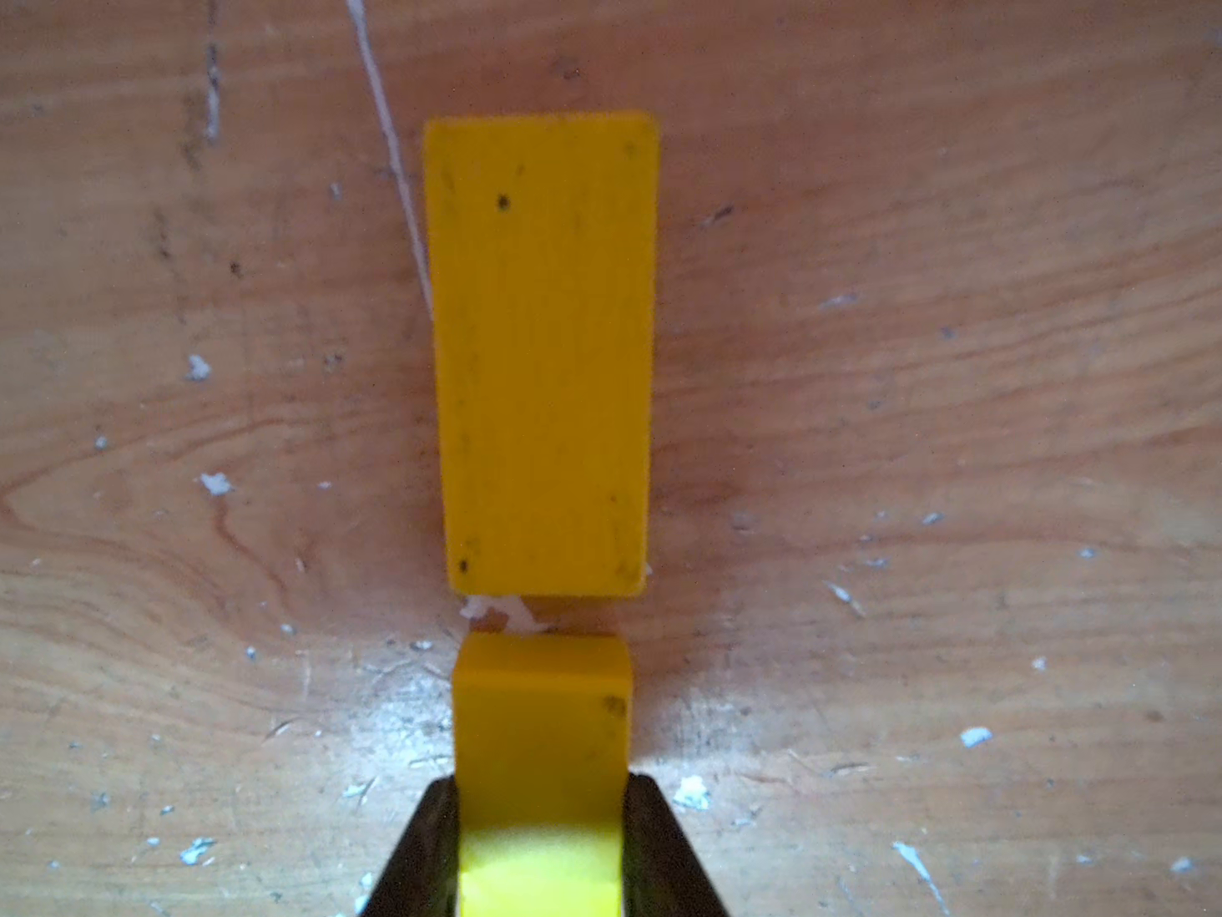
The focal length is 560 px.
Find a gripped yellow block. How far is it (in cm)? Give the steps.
Location: (542, 703)
Endpoints: (458, 807), (621, 811)
Size in the image = √((621 − 458)² + (811 − 807)²) = 163 px
True size ≈ 2.5 cm
Distance = focal length × true size ÷ size in the image = 560 × 2.5 ÷ 163 = 8.6 cm
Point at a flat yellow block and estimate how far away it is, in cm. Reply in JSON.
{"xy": [546, 357], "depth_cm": 7.6}
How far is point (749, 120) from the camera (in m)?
0.079
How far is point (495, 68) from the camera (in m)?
0.080
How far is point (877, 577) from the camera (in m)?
0.094
